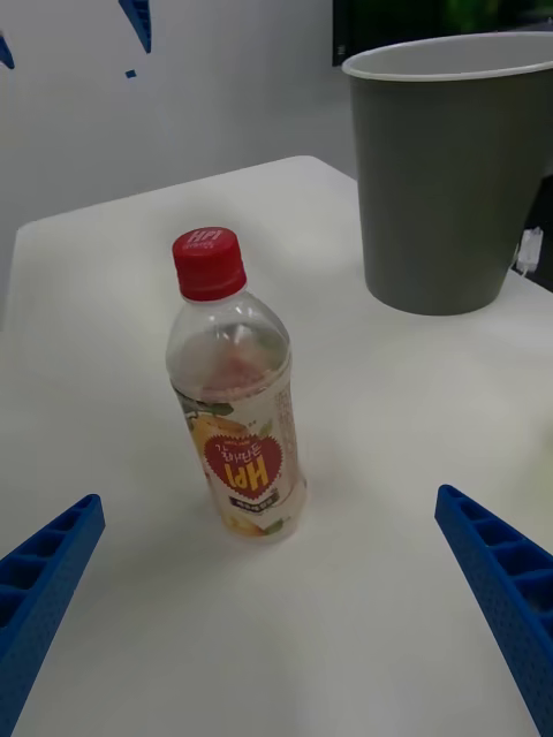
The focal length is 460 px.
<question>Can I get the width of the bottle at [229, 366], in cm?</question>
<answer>6cm</answer>
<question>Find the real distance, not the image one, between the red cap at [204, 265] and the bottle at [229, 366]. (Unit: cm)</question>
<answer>5cm</answer>
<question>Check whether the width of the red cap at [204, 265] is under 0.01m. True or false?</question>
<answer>False</answer>
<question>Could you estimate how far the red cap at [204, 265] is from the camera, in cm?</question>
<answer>19cm</answer>
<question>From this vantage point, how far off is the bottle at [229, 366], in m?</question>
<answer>0.22m</answer>
